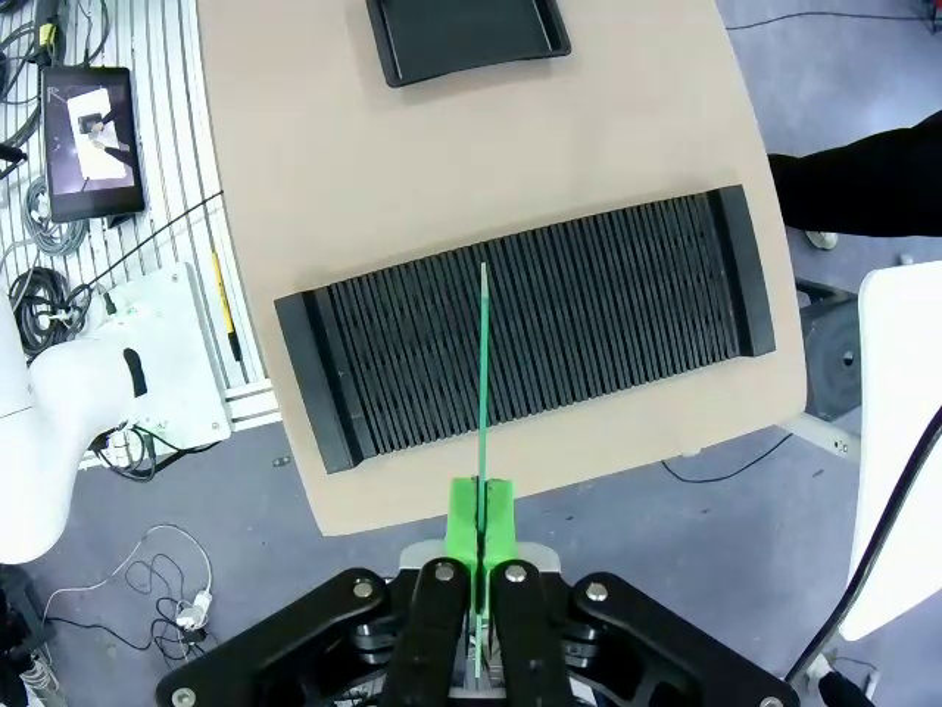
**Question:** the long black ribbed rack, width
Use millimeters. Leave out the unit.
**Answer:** 174

